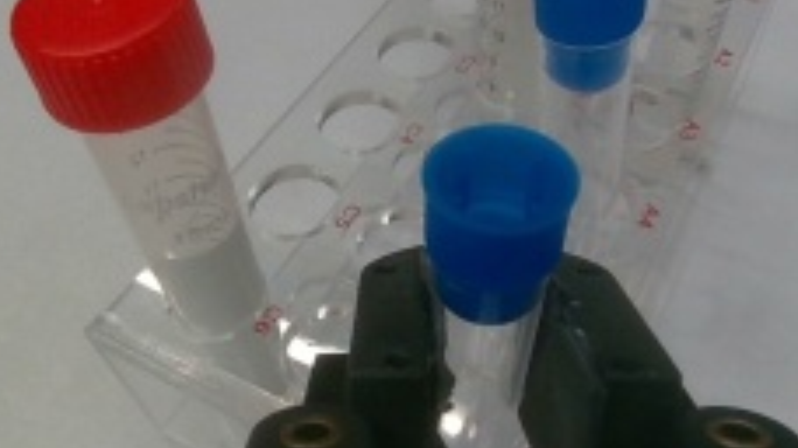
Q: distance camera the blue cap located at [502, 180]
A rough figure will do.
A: That's 7 cm.
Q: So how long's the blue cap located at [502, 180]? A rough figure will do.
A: Around 2 cm, longest side.
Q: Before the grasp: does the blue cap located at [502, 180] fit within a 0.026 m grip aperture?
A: yep
